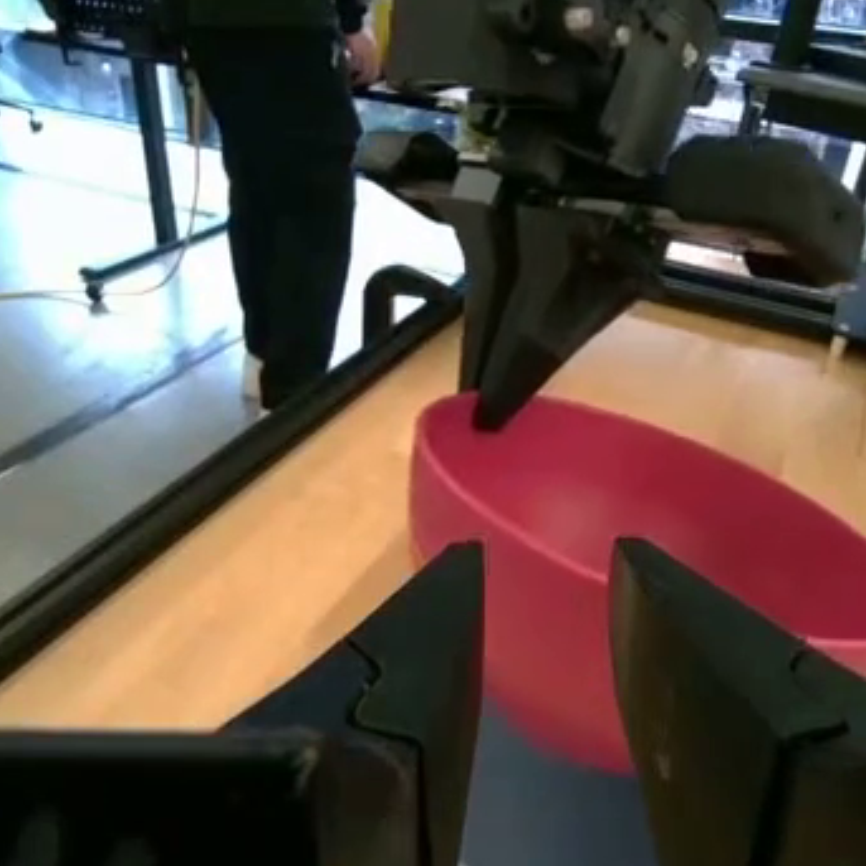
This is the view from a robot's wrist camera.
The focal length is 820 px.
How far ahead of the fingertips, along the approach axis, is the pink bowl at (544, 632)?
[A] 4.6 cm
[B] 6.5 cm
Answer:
[B] 6.5 cm
